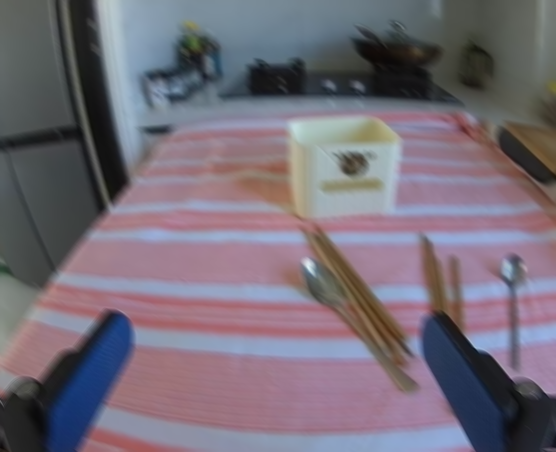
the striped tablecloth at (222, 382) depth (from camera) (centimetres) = 31
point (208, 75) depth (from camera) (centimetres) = 127
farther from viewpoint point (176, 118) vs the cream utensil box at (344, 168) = point (176, 118)
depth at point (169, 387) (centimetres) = 30
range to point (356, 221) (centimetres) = 52
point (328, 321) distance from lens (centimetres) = 37
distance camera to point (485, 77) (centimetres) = 110
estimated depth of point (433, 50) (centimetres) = 92
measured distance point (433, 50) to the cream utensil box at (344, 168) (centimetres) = 78
